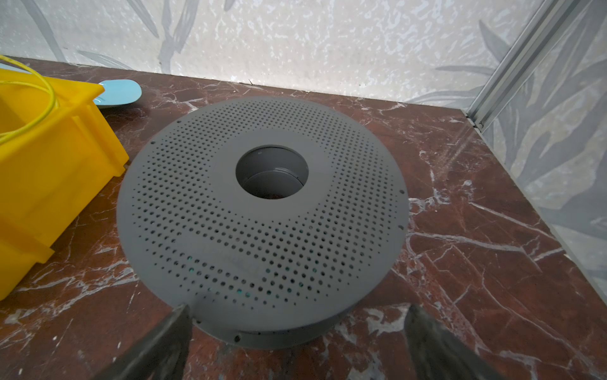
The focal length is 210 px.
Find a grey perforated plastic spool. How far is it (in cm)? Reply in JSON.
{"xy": [270, 265], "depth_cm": 11.6}
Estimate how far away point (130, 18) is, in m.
0.361
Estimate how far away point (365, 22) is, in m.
0.341
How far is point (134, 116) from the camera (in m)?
0.296
